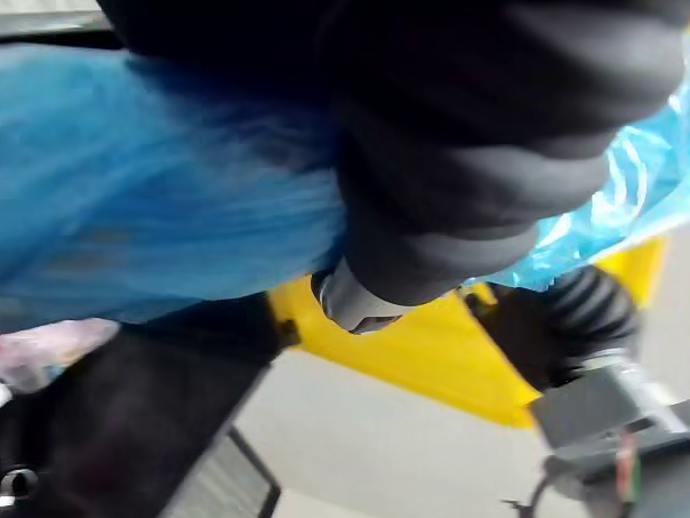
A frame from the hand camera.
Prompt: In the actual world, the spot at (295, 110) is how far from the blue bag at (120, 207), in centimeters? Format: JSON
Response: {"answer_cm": 4.8}

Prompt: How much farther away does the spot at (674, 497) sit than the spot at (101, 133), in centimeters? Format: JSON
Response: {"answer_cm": 3.9}

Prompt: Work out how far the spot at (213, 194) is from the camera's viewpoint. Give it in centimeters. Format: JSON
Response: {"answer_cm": 9.0}

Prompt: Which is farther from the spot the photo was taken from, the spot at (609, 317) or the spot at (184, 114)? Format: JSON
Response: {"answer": "spot at (609, 317)"}

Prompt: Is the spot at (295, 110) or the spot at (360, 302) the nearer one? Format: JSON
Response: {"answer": "spot at (295, 110)"}

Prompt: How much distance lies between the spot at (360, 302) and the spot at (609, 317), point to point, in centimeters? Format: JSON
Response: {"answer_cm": 13.2}

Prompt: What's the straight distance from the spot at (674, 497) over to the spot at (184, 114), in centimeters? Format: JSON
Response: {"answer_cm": 19.9}

